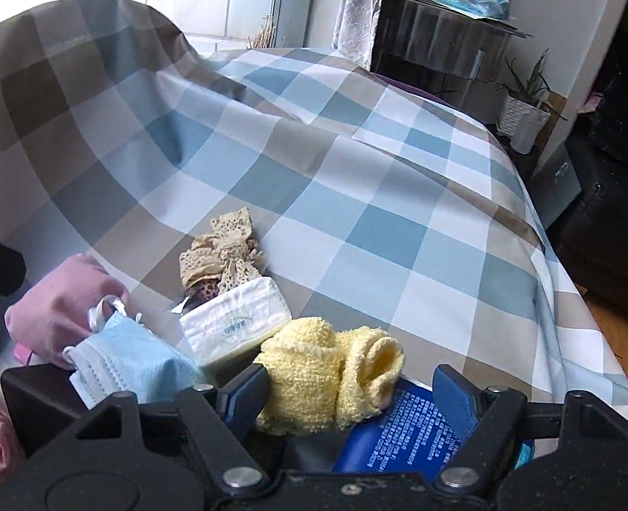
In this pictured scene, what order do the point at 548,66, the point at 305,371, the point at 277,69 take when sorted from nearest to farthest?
the point at 305,371 < the point at 277,69 < the point at 548,66

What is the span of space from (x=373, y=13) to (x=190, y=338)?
78.0cm

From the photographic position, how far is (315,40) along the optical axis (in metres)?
1.139

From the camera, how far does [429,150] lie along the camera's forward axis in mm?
467

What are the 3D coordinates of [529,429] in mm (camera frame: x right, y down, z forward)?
(54, 44, 75)

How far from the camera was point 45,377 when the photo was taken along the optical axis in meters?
0.161

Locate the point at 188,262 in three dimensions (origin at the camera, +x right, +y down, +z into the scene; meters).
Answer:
(-0.088, 0.004, 0.251)

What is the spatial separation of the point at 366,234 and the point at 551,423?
0.866 ft

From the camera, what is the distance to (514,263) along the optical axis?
0.326 m

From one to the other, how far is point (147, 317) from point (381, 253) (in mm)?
197

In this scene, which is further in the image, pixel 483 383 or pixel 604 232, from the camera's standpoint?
pixel 604 232

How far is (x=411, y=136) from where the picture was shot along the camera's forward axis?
19.13 inches

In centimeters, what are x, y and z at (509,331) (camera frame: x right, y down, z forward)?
(16.0, 6.2, 27.0)

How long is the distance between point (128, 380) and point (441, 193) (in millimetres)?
335

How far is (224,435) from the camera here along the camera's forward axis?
0.220 feet

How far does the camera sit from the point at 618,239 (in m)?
0.675

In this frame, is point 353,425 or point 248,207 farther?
point 248,207

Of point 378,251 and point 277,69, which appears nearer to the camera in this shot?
point 378,251

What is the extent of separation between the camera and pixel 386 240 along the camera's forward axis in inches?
12.87

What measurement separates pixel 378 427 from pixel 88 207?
29.3 cm

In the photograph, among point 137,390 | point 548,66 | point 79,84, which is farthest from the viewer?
point 548,66

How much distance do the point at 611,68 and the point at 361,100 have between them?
33.33 inches

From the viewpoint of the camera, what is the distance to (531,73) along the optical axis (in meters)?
0.833
